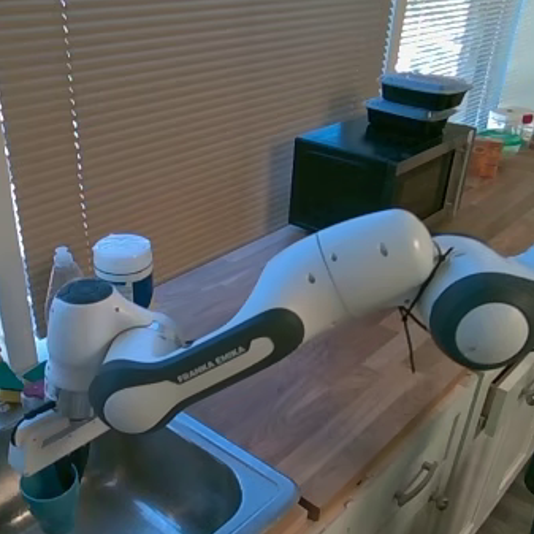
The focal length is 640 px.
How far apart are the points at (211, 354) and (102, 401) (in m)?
0.137
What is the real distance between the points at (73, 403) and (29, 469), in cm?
10.9
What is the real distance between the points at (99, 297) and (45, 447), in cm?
22.6
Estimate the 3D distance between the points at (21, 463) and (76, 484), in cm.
15.1
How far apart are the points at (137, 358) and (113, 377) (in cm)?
3.7
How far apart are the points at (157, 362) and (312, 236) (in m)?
0.224
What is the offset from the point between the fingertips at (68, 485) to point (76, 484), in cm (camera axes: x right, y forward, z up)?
1.3, -0.7, 0.4
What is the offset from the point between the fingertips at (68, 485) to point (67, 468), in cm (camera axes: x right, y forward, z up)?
0.5, -4.6, 3.8
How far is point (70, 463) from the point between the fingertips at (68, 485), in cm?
6.4
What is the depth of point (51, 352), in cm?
81.2
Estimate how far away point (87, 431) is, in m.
0.909
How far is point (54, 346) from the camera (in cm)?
80.1
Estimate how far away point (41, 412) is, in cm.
83.3
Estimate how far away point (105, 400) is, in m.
0.718
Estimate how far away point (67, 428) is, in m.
0.873
